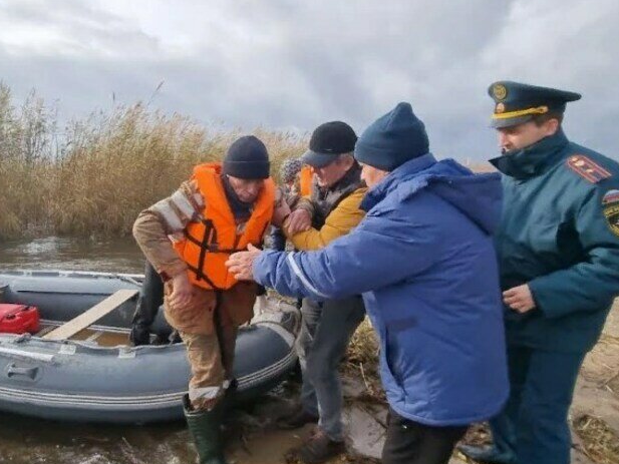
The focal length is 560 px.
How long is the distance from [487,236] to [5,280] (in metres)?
4.24

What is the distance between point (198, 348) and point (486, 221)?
1.52 m

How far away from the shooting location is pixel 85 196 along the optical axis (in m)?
8.25

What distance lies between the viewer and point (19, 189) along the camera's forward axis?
26.2 ft

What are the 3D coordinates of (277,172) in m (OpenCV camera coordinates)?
(-0.63, -1.14, 10.79)

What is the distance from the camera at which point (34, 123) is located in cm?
807

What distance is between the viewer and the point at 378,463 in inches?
116

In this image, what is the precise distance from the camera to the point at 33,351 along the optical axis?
328cm

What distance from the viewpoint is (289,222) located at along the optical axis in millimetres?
2695

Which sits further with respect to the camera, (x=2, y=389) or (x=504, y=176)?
(x=2, y=389)

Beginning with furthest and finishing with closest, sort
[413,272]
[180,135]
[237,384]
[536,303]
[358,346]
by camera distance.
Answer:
[180,135]
[358,346]
[237,384]
[536,303]
[413,272]

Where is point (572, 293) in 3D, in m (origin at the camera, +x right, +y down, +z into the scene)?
(0.90, 0.21, 2.06)

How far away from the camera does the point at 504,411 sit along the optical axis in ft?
8.95

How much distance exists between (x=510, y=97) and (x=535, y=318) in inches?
33.2

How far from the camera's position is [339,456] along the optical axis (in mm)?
2974

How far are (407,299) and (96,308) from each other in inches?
119

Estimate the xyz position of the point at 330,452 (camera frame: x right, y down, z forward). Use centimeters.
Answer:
(11, 116, 295)

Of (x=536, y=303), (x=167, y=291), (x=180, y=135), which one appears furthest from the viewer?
(x=180, y=135)

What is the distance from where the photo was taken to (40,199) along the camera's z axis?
8.15m

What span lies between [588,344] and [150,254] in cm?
181

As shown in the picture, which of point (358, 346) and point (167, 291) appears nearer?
point (167, 291)

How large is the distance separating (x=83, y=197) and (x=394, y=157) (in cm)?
742

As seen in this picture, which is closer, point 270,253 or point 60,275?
point 270,253
